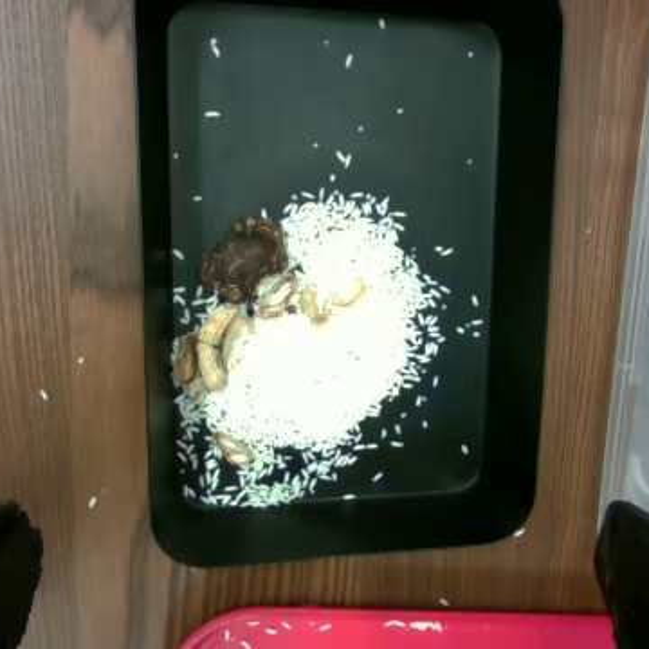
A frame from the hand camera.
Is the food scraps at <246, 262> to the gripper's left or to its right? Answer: Left
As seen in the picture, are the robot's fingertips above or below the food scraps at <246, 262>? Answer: Below
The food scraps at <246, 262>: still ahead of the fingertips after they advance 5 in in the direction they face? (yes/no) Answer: Yes
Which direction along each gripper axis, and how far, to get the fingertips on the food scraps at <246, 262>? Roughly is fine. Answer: 1 in to the left, 1 in down, 8 in forward
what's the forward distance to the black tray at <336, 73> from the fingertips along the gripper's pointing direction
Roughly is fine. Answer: Roughly 9 in
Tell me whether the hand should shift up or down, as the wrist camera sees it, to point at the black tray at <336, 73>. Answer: Up
